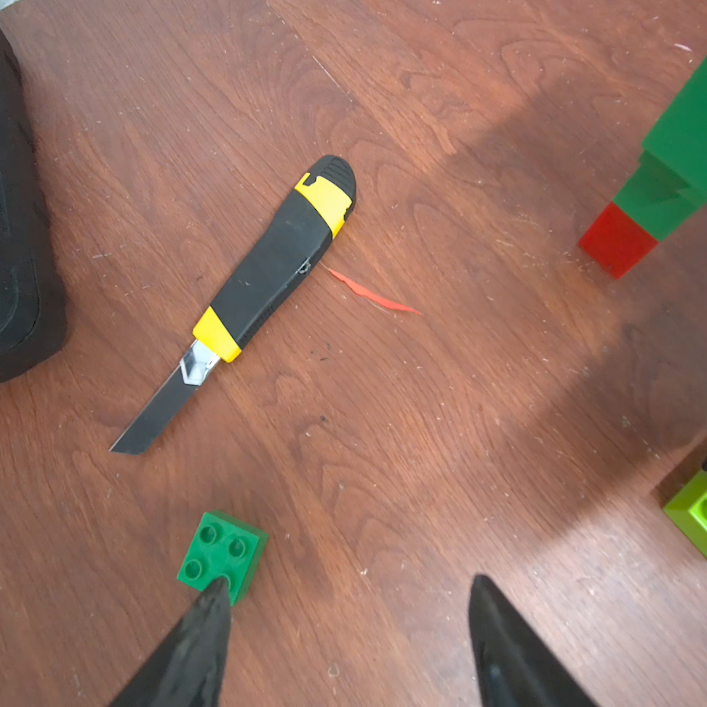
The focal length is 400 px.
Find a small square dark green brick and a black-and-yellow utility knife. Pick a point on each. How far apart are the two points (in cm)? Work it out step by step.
Small square dark green brick: at (222, 555), depth ≈ 19.3 cm
Black-and-yellow utility knife: at (274, 270), depth ≈ 23.8 cm
Offset across the image ≈ 14.1 cm
Depth offset = 23.8 - 19.3 = 4.5 cm
Straight-line distance = √(offset across the image² + depth offset²) = √(14.1² + 4.5²) = 14.8 cm
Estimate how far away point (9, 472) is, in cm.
23.2
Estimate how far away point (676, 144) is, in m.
0.146
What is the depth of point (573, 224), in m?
0.252
